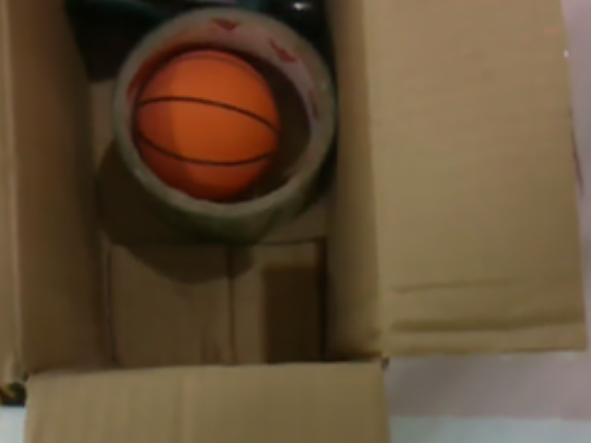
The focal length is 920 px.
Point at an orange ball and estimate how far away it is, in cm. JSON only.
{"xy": [206, 102], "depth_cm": 35.6}
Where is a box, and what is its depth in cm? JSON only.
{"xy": [198, 352], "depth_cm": 40.2}
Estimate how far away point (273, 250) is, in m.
0.41
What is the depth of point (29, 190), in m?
0.29
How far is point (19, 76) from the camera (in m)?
0.28
